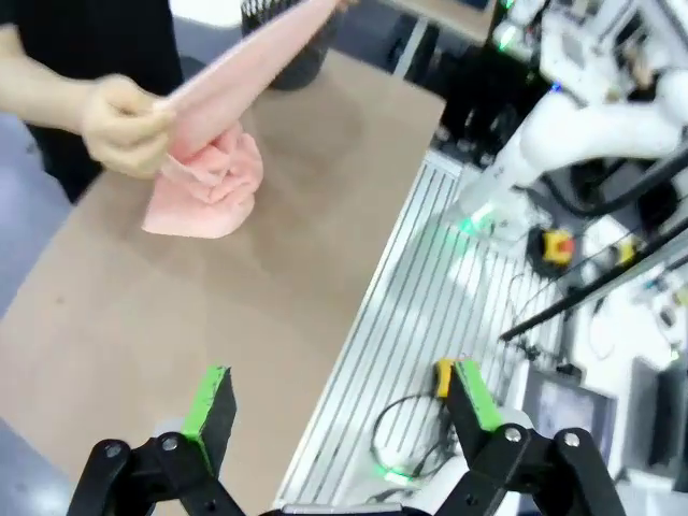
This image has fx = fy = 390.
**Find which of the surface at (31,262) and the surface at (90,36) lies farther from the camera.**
surface at (31,262)

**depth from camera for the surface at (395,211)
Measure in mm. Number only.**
811

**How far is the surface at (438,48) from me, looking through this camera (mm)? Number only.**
2588

